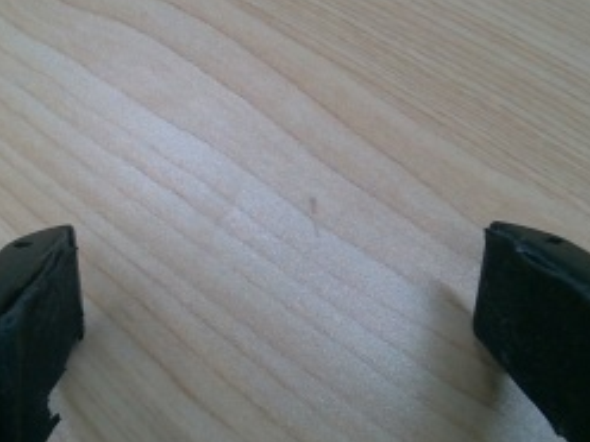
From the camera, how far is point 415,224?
4.67 inches

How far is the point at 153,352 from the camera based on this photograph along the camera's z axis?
0.098 metres

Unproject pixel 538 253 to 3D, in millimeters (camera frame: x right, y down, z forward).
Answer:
(35, 5, 80)

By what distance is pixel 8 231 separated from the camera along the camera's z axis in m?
0.106

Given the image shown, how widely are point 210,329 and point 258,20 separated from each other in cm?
9.0

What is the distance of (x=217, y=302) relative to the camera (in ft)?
0.343

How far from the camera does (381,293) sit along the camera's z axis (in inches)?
4.31

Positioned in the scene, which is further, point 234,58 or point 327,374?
point 234,58

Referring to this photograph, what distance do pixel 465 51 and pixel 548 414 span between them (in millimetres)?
101

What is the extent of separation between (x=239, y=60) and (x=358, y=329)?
0.251 feet

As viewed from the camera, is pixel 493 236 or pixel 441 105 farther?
pixel 441 105

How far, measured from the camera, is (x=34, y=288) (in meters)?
0.065

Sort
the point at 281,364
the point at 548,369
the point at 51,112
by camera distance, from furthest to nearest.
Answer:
the point at 51,112, the point at 281,364, the point at 548,369

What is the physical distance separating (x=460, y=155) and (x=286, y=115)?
43mm

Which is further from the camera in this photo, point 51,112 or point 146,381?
point 51,112

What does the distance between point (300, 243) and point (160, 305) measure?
0.033 m

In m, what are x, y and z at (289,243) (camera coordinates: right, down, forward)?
(-0.002, 0.005, 0.113)

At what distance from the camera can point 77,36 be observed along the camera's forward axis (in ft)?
0.444

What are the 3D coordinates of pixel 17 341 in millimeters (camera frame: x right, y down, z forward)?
(-34, 15, 59)

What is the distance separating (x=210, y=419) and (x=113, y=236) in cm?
4.3

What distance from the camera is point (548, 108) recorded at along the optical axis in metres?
0.139

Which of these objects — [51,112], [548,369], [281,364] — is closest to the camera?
[548,369]

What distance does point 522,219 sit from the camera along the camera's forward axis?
0.122 metres
